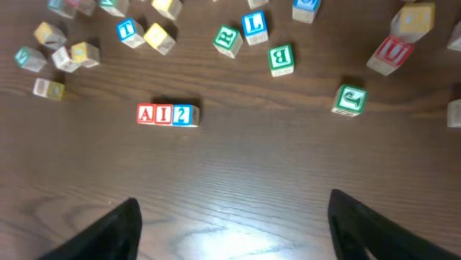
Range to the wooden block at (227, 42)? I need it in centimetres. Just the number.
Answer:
32.7
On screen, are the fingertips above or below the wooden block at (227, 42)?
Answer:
below
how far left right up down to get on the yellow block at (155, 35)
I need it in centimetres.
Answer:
11.3 to the left; 5.2 up
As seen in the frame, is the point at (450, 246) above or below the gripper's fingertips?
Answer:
below
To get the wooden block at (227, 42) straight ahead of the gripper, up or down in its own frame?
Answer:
up
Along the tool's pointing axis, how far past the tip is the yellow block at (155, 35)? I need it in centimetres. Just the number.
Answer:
31.1
